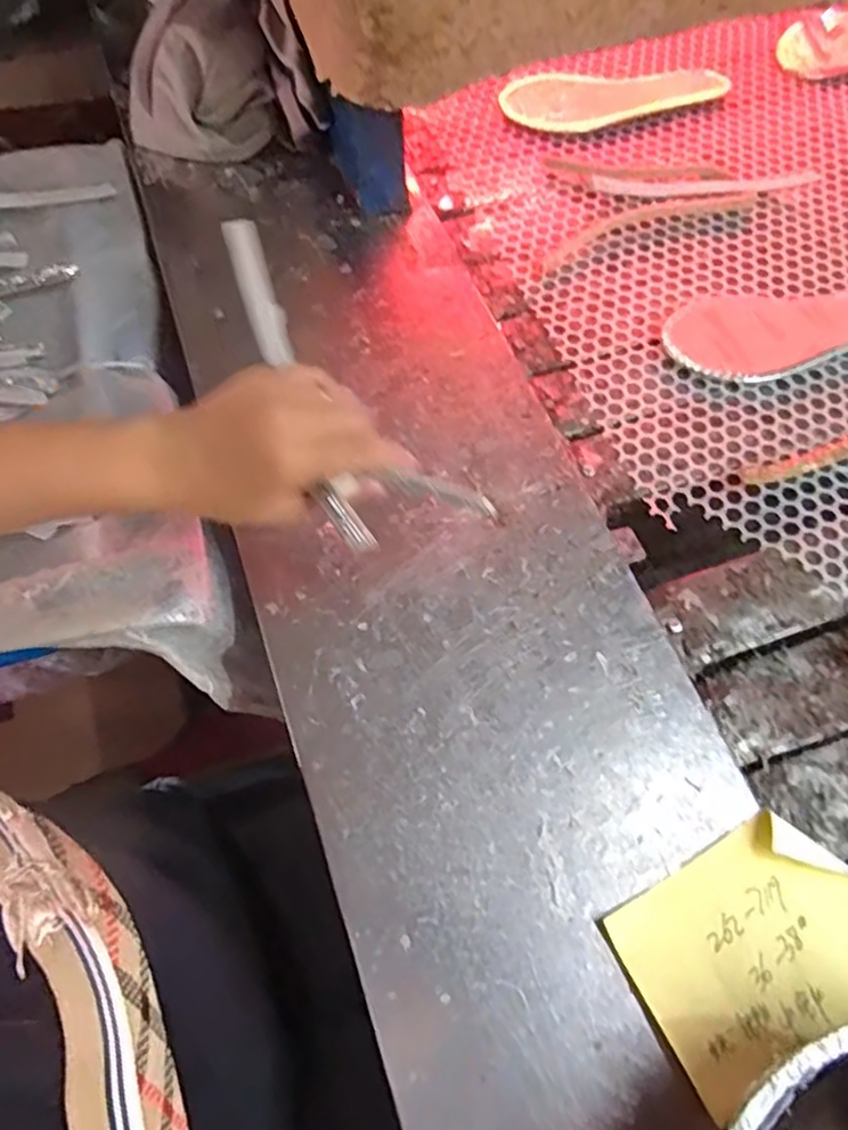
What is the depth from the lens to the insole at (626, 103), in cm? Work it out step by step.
Edges: (498, 95), (730, 89)
True size across the line of sight ≈ 23.2 cm
Size in pixels = √((730 − 498)² + (95 − 89)²) = 232 px
Focal length ≈ 700 px
Distance from the camera = focal length × true size / size in pixels = 700 × 23.2 / 232 = 70.0 cm
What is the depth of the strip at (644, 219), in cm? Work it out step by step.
Edges: (540, 266), (754, 194)
True size across the line of sight ≈ 20.5 cm
Size in pixels = √((754 − 540)² + (266 − 194)²) = 226 px
Distance from the camera = focal length × true size / size in pixels = 700 × 20.5 / 226 = 63.5 cm
